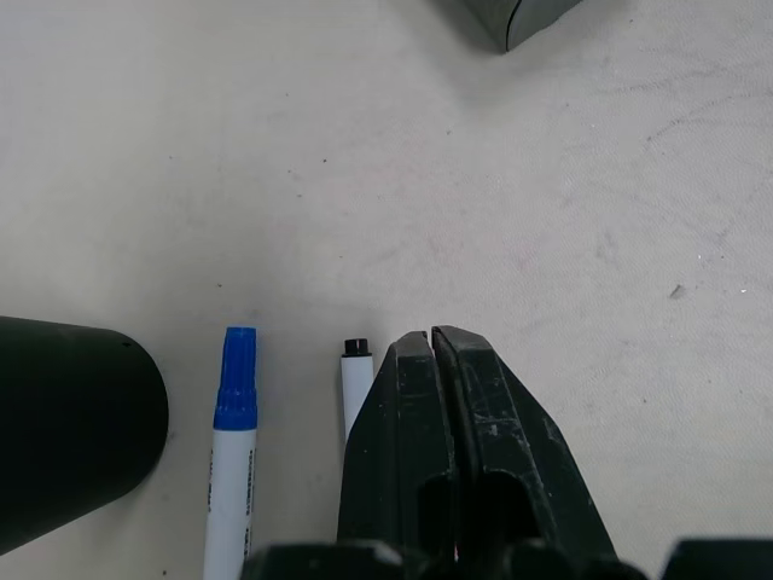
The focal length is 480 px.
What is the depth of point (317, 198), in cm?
15.2
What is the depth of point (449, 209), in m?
0.144
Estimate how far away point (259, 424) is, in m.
0.147
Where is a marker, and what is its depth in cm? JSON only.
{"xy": [232, 464], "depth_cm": 13.4}
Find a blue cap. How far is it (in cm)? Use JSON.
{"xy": [237, 395], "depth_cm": 13.4}
